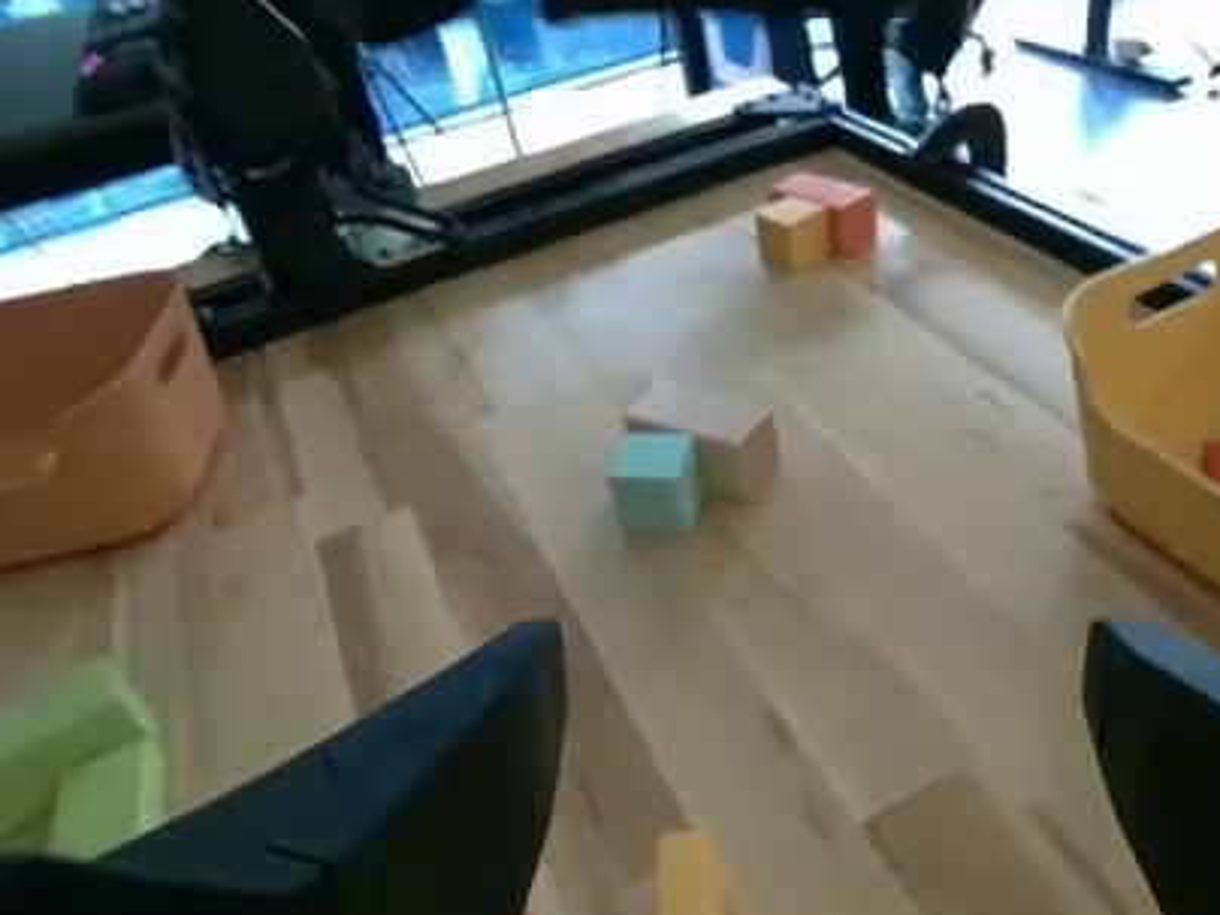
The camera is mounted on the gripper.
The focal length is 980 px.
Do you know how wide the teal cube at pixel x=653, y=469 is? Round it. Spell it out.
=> Four centimetres
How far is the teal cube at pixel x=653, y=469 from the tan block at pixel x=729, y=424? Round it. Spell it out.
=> Four centimetres
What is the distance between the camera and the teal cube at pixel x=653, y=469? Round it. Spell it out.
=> Thirty-nine centimetres
